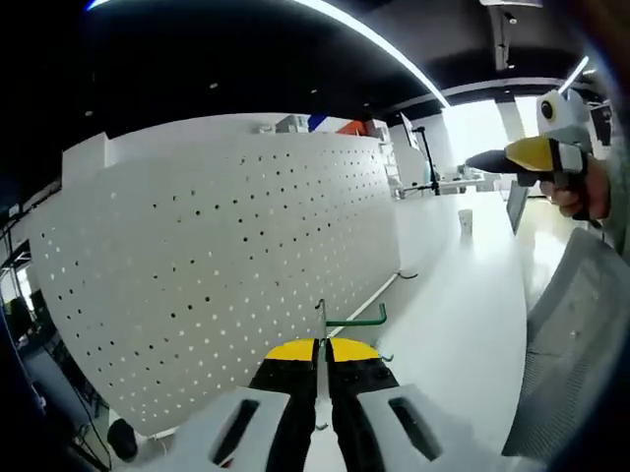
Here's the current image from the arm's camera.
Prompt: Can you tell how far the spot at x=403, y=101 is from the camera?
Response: Roughly 12.7 ft

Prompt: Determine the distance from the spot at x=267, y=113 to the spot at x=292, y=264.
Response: Roughly 11.3 ft

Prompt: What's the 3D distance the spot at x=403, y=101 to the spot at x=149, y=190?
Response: Roughly 17.7 ft

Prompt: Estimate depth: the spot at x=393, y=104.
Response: Roughly 13.0 ft

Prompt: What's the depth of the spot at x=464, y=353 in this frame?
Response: Roughly 0.7 ft

